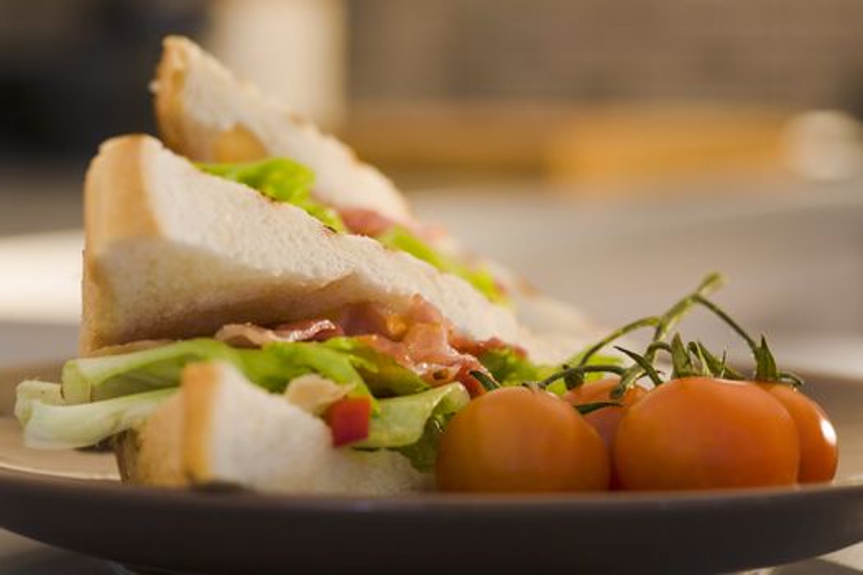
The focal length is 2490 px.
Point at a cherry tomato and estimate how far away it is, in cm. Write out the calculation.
Location: (706, 437)
Edge pixels: (615, 442), (796, 436)
Apparent span = √((796 - 615)² + (442 - 436)²) = 181 px
True span ≈ 3.1 cm
Depth = focal length · true span / apparent span = 2490 · 3.1 / 181 = 42.6 cm
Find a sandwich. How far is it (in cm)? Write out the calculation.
Location: (268, 306)
Edge pixels: (86, 237), (539, 375)
Apparent span = √((539 - 86)² + (375 - 237)²) = 474 px
True span ≈ 8.4 cm
Depth = focal length · true span / apparent span = 2490 · 8.4 / 474 = 44.1 cm
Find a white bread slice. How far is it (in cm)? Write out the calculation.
Location: (239, 260)
Edge pixels: (87, 230), (571, 349)
Apparent span = √((571 - 87)² + (349 - 230)²) = 498 px
True span ≈ 8.7 cm
Depth = focal length · true span / apparent span = 2490 · 8.7 / 498 = 43.5 cm
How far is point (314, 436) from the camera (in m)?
0.418
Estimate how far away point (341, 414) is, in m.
0.427
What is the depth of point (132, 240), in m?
0.415
